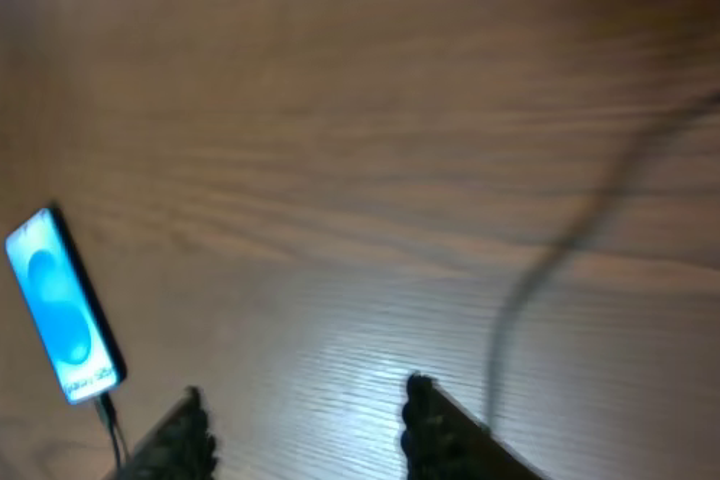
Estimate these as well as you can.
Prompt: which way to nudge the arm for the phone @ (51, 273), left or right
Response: left

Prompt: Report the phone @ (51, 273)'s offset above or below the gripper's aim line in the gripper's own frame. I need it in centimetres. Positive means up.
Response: -10.3

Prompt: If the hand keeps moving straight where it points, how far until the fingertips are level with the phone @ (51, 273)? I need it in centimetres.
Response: 27.6

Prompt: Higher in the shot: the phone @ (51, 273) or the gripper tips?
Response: the phone @ (51, 273)

